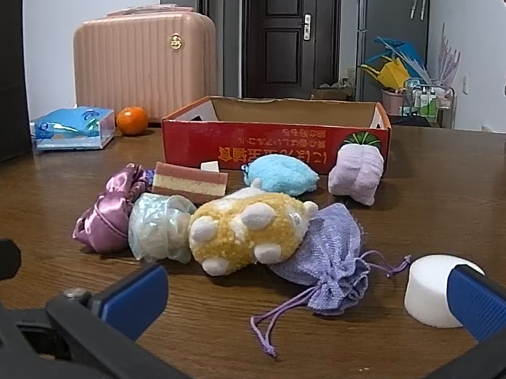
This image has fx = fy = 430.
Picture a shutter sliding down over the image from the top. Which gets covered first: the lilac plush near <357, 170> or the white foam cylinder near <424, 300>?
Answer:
The lilac plush
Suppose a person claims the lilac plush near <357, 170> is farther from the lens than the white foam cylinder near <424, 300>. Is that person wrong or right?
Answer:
Right
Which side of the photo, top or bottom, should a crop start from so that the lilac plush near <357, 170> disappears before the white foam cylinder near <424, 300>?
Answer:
Top
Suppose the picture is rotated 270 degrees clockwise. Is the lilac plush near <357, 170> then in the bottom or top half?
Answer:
Top
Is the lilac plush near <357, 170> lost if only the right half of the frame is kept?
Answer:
No
